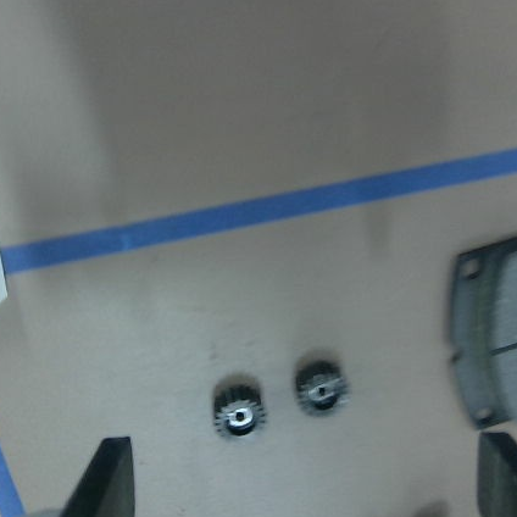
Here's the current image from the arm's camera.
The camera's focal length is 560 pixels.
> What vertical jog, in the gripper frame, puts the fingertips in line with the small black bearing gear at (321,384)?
Down: 23 millimeters.
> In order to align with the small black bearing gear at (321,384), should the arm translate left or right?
right
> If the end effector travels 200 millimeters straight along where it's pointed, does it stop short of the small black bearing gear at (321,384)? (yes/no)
No.
